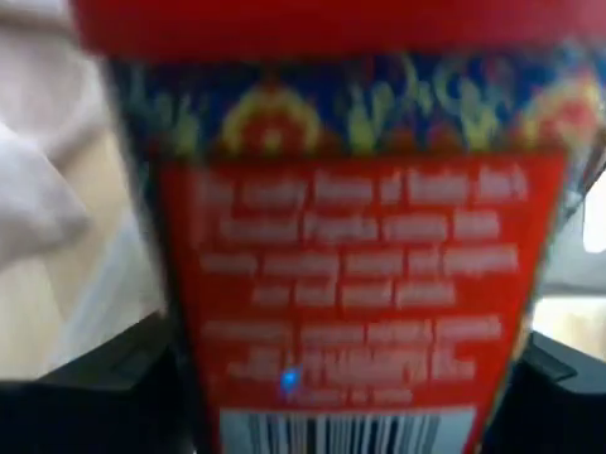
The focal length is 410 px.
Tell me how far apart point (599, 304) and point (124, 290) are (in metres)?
0.34

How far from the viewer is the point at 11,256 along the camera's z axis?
0.603 feet

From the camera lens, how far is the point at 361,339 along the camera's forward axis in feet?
0.18

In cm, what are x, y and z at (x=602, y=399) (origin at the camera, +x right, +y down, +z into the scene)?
(3.7, 2.1, 5.2)

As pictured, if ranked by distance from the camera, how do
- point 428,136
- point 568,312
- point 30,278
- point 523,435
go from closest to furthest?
point 428,136 < point 523,435 < point 30,278 < point 568,312

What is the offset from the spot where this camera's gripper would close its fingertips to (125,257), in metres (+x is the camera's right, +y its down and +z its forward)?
(-0.098, -0.002, 0.100)

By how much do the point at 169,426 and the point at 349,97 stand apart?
5.9 centimetres

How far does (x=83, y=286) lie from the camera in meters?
0.20

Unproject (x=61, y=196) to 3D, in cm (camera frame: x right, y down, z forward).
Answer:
(-12.0, -1.5, 19.3)

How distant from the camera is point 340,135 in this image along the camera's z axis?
0.145 ft

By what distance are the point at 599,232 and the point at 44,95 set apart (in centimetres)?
31.4

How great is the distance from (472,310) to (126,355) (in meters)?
0.05

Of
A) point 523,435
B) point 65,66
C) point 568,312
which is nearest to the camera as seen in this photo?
point 523,435

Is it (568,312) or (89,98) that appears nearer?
(89,98)

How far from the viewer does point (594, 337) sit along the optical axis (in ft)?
1.01

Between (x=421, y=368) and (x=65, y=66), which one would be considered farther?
(x=65, y=66)

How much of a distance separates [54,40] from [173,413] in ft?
0.77

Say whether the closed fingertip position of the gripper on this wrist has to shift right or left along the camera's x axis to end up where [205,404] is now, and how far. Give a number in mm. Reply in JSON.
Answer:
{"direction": "left", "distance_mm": 19}

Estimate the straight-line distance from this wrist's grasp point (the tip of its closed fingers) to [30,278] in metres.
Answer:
0.16

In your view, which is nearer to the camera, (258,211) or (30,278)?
(258,211)

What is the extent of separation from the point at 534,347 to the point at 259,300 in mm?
48

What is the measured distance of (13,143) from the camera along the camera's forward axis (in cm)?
17.6

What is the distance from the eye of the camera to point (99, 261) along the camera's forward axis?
20.4 centimetres

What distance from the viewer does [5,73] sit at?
0.667ft

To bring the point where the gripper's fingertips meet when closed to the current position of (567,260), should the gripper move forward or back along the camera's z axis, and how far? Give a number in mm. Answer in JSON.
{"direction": "forward", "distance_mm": 131}

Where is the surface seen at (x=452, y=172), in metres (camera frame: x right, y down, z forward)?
(0.017, -0.006, 0.046)

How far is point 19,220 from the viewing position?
0.591ft
